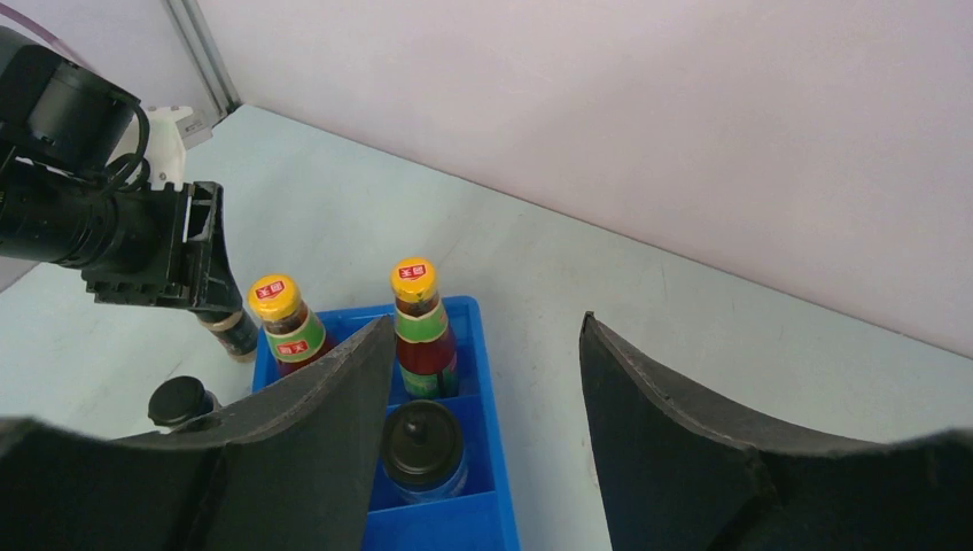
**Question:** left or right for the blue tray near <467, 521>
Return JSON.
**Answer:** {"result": "left"}

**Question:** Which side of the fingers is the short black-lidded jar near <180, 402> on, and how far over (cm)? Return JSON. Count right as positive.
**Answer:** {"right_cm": -23.9}

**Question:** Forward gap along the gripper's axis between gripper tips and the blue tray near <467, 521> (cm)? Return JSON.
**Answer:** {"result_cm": 2.0}

